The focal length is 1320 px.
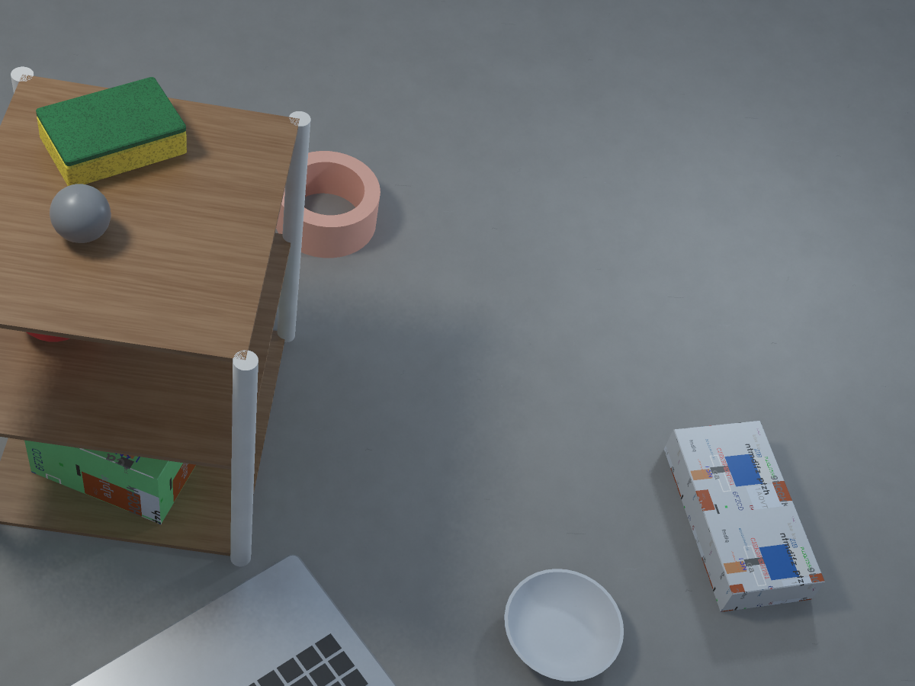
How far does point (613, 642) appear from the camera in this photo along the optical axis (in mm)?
1143

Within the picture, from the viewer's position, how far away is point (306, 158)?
1.113 m

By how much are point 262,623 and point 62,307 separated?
1.102ft

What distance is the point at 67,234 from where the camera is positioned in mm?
948

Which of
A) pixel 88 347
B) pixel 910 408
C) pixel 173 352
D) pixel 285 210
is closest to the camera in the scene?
pixel 173 352

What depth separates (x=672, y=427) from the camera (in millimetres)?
1311

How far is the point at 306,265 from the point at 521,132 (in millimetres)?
329

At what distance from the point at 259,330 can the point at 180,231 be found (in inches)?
6.20

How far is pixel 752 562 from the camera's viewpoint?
1187 mm

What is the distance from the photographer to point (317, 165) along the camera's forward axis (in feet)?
4.587

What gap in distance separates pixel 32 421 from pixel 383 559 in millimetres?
329

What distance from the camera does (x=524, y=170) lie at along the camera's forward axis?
4.923 ft

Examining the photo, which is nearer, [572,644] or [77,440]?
[77,440]

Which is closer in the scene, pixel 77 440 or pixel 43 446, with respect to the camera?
pixel 77 440

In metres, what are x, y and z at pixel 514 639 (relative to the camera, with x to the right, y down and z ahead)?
(0.049, 0.253, 1.132)

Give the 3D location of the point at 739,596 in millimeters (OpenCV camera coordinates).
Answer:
(249, 224, 1172)

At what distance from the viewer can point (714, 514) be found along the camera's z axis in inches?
47.74
